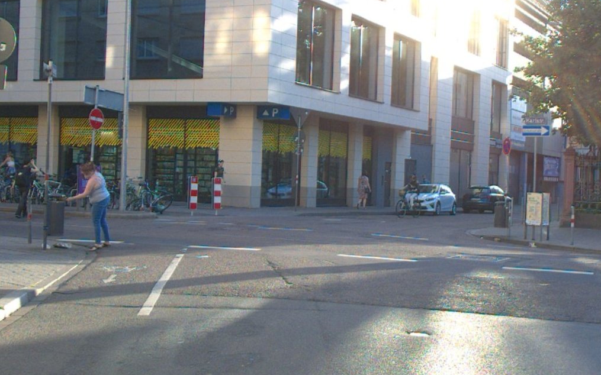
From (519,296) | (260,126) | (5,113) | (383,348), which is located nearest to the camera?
(383,348)

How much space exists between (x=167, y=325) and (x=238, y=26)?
88.8ft

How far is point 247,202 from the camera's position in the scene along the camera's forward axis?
36985mm

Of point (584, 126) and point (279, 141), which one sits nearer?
point (584, 126)

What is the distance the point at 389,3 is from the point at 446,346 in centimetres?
3745

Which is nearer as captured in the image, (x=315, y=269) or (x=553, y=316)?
(x=553, y=316)

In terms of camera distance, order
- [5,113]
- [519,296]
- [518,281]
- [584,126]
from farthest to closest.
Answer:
[5,113] > [584,126] > [518,281] > [519,296]

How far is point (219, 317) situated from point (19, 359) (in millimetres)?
2686

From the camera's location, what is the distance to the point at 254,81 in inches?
1388

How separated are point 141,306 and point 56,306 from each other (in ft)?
3.16

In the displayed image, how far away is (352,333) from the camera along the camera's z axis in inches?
364

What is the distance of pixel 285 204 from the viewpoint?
4006 cm

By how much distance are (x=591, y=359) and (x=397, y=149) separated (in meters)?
41.4

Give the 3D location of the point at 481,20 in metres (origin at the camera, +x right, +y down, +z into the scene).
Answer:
(11.82, -10.45, 62.42)

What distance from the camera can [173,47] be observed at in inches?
2514

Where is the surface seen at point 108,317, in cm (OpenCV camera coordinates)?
(-201, 131, 1007)

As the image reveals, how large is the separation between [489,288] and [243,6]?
24.1 m

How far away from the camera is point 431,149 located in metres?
55.0

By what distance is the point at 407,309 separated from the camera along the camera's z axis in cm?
1112

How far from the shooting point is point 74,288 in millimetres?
12246

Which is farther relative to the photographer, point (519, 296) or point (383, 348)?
point (519, 296)

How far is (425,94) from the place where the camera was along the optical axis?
4977cm

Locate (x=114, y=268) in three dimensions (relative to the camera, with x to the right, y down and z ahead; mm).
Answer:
(-2835, 1184, 14609)
